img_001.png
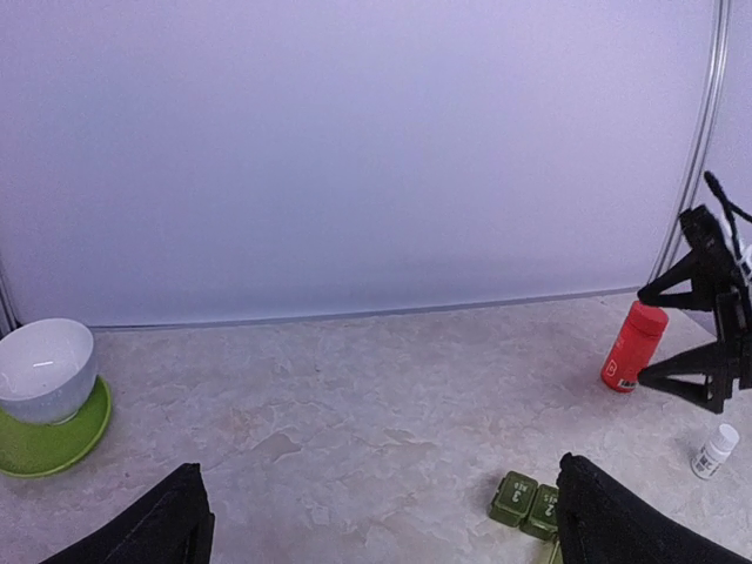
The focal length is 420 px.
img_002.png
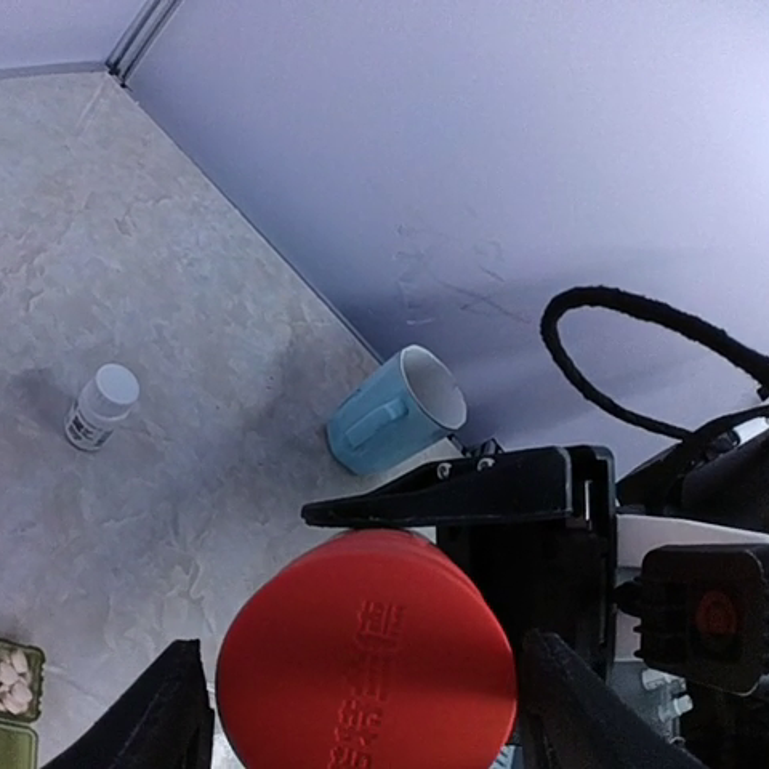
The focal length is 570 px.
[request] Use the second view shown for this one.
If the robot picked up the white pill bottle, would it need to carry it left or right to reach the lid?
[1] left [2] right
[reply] [2]
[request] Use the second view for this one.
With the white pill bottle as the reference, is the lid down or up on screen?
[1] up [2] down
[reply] [2]
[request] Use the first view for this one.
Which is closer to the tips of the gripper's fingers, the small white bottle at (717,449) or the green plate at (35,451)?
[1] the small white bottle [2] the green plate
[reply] [2]
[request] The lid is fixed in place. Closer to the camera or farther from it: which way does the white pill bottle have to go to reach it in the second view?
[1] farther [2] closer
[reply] [2]
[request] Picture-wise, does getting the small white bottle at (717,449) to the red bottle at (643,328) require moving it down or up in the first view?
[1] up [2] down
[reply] [1]
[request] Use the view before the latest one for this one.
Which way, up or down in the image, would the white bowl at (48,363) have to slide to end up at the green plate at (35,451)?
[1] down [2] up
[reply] [1]
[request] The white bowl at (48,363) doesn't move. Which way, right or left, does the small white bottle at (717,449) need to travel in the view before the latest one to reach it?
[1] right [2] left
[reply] [2]
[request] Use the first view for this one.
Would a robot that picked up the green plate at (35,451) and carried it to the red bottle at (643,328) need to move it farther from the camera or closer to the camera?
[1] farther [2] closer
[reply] [1]
